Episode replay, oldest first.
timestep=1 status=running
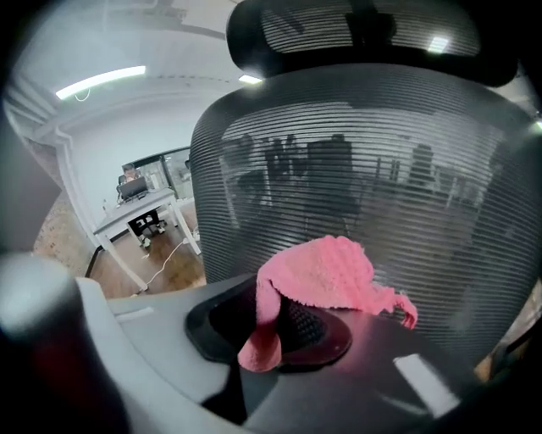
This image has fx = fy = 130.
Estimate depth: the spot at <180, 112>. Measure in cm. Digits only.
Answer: 216.6
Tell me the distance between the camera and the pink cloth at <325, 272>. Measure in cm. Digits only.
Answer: 7.3
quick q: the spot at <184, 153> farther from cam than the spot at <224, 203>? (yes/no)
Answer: Yes
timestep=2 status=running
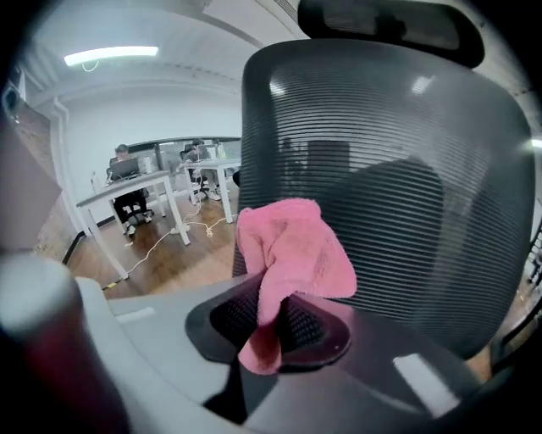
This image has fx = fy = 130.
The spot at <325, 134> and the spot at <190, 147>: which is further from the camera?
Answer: spot at <190, 147>
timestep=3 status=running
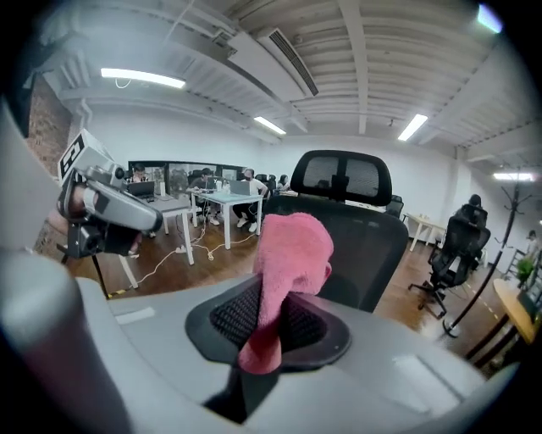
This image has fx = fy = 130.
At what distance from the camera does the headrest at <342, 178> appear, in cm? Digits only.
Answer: 40.9
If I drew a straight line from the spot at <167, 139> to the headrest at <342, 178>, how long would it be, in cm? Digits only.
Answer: 364.9
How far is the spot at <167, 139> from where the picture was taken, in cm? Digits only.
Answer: 225.8
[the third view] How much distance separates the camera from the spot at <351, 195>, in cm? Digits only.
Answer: 40.5
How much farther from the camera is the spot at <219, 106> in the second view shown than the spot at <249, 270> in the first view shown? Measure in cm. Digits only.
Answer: 263.6
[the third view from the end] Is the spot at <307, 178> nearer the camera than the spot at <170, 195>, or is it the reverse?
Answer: spot at <307, 178>
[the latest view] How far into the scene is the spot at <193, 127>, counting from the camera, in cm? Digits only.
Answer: 262.9
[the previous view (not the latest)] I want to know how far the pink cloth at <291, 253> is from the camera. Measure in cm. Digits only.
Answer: 9.2
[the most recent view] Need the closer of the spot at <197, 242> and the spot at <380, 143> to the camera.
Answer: spot at <197, 242>
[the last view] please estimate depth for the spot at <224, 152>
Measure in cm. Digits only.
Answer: 361.6
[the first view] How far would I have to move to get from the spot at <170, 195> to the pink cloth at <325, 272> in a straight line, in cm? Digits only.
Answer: 130.1
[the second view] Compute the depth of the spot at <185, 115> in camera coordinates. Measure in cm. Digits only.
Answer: 226.2
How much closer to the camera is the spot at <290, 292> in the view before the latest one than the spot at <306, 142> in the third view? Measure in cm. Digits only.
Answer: 374.9
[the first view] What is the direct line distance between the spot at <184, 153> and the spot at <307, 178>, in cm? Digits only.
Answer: 370.3
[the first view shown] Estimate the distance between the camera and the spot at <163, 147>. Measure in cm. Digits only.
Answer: 221.3
